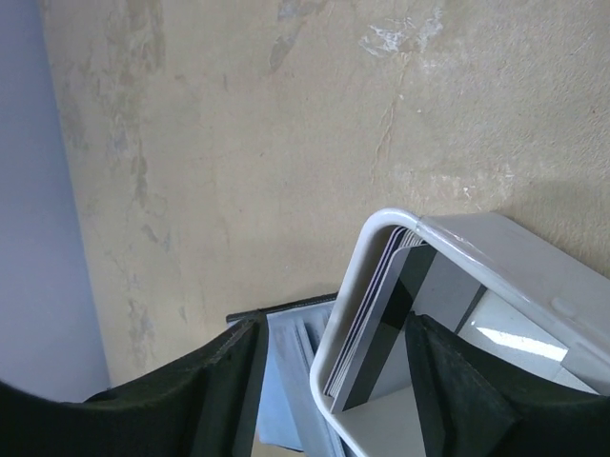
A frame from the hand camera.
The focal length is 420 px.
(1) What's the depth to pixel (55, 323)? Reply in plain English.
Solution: I'd say 68.4 cm.
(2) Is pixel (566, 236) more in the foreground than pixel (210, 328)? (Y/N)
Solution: Y
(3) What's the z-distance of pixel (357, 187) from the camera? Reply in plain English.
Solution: 21.7 cm or so.
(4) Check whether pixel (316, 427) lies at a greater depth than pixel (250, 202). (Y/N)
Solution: N
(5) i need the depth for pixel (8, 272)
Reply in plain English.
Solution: Approximately 64.8 cm.
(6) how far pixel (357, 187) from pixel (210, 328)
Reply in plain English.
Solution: Estimated: 22.9 cm.
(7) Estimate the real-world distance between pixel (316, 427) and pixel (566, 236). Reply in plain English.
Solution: I'd say 18.4 cm.
